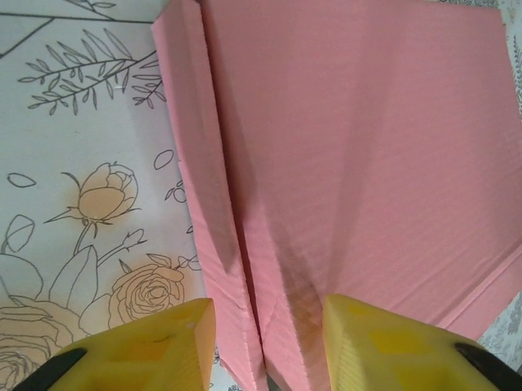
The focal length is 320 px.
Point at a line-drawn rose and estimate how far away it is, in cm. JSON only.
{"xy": [151, 288], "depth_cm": 11.1}
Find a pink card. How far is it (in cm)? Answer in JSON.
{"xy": [356, 173], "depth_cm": 10.6}
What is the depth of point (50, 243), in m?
0.091
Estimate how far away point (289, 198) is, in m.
0.091
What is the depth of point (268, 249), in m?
0.088
